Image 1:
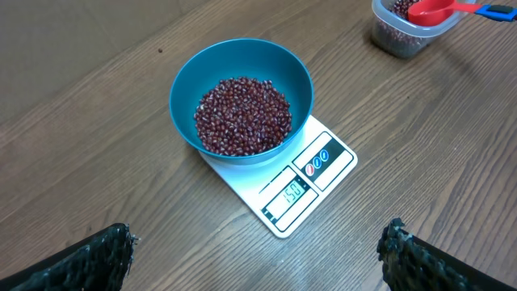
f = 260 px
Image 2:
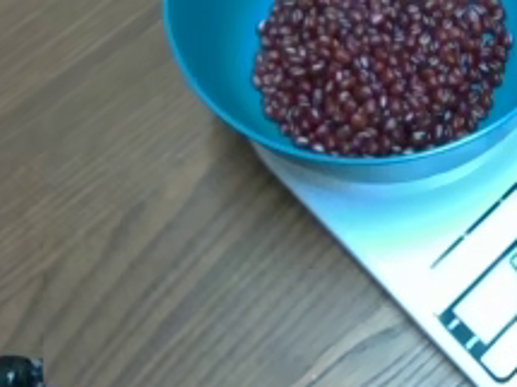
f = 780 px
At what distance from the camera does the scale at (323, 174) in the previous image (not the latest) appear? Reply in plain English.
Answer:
The depth at the scale at (323, 174) in the previous image (not the latest) is 0.343 meters.
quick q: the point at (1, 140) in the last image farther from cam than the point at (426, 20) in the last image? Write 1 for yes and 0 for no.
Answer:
1
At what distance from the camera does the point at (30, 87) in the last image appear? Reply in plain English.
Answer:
The z-distance from the camera to the point at (30, 87) in the last image is 0.441 meters.
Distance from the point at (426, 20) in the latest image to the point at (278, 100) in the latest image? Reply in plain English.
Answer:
The point at (426, 20) in the latest image lies at a distance from the point at (278, 100) in the latest image of about 0.074 meters.
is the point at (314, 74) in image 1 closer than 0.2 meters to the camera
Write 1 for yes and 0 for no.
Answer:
0
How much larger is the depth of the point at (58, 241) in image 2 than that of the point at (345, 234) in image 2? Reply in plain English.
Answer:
Relative to the camera, the point at (58, 241) in image 2 is deeper than the point at (345, 234) in image 2 by 0.059 meters.
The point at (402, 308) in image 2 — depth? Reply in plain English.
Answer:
Along the camera's viewing axis, the point at (402, 308) in image 2 is 0.345 meters out.
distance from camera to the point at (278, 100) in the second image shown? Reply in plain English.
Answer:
Looking through the camera, the point at (278, 100) in the second image shown is about 0.341 meters away.
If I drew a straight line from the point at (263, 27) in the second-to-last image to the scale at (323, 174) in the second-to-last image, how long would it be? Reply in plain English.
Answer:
The 3D distance between the point at (263, 27) in the second-to-last image and the scale at (323, 174) in the second-to-last image comes to 0.307 meters.
